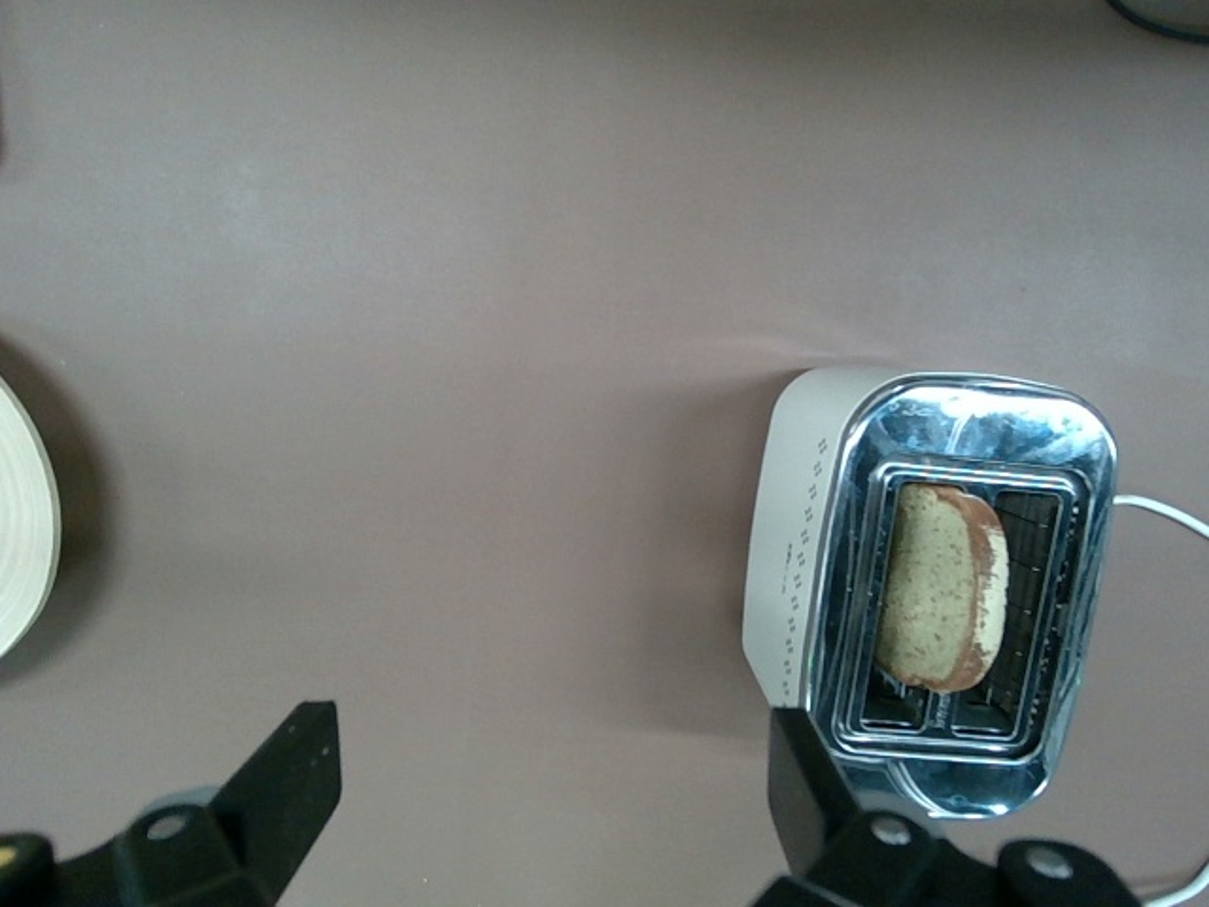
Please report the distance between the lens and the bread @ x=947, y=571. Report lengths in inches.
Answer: 14.3 inches
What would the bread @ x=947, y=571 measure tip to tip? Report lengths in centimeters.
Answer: 10.1 centimeters
